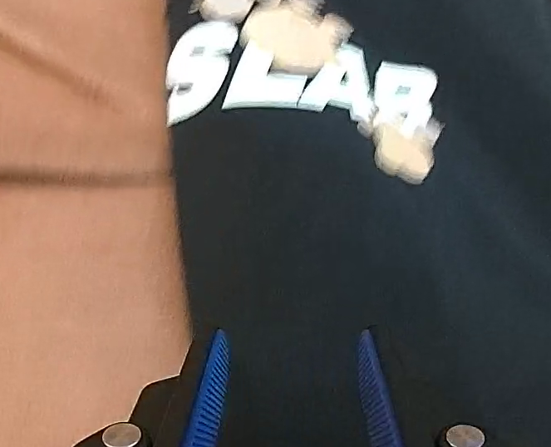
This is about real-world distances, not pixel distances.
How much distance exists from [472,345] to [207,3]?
166 mm

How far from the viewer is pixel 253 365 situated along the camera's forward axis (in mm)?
156

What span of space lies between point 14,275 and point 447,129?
0.181 metres

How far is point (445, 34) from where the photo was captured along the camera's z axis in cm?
23.1

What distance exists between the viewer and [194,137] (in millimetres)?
170

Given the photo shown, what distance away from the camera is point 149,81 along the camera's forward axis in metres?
0.186

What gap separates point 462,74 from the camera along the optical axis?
0.229 metres

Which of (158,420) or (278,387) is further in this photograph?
(278,387)

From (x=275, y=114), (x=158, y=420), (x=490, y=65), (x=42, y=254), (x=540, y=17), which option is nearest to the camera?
(x=158, y=420)

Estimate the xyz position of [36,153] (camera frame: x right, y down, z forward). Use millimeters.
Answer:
(-81, -23, 159)

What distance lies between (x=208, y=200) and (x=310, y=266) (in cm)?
4.0

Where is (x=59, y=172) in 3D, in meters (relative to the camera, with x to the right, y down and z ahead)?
(-0.072, -0.017, 0.160)

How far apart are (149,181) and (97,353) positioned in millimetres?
61

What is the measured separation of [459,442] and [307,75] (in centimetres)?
14.2

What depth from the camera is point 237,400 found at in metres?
0.152

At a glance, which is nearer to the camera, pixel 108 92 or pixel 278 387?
pixel 278 387

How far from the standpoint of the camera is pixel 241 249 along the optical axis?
0.166 m

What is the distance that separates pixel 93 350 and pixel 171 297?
0.101ft

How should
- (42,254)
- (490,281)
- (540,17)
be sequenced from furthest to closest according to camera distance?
(540,17) > (490,281) > (42,254)

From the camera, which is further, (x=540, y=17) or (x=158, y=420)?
(x=540, y=17)

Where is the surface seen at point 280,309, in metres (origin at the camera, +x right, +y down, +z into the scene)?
(0.002, 0.028, 0.162)

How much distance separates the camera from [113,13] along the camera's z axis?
7.50 inches

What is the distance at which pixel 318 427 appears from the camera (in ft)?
0.507
